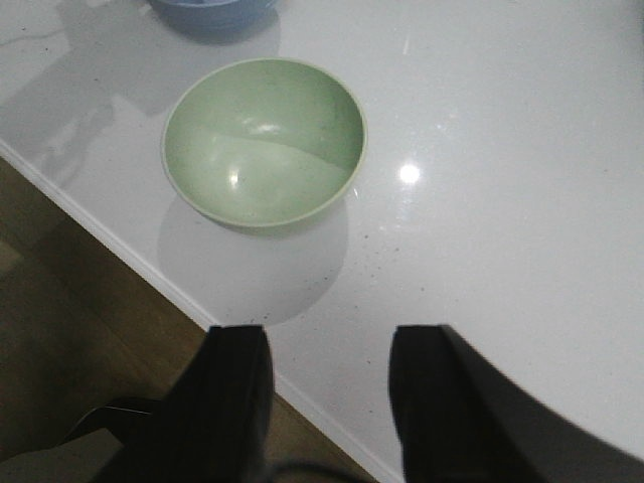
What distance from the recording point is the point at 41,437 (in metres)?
1.008

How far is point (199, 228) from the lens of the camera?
14.14 inches

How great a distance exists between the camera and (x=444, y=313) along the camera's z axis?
0.329m

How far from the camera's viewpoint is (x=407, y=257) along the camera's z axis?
34.7 cm

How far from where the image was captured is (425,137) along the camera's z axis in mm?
392

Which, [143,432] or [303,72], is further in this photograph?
[303,72]

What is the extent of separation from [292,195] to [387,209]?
0.233 ft

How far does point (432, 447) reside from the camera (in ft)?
0.247

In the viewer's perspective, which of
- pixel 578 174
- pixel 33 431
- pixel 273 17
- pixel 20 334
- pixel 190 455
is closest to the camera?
pixel 190 455

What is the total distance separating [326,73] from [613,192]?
227 millimetres

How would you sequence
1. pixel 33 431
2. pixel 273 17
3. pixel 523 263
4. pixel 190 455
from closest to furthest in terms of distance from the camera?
pixel 190 455 < pixel 523 263 < pixel 273 17 < pixel 33 431

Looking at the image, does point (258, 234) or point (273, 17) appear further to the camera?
point (273, 17)

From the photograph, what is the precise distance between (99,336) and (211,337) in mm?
1113

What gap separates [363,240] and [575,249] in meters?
0.147

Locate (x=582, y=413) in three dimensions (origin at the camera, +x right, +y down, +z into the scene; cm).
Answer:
(15.9, 11.0, 30.1)

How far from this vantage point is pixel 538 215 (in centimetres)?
36.0

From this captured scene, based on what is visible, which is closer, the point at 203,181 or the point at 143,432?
the point at 143,432

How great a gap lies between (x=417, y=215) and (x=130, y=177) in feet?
0.717

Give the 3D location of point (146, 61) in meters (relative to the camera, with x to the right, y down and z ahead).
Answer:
(-0.149, -0.146, 0.433)

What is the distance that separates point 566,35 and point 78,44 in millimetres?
429

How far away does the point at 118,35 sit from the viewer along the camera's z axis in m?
0.447

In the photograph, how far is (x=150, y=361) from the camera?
106.9 cm

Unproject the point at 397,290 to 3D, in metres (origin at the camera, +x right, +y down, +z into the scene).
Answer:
(0.054, 0.041, 0.337)
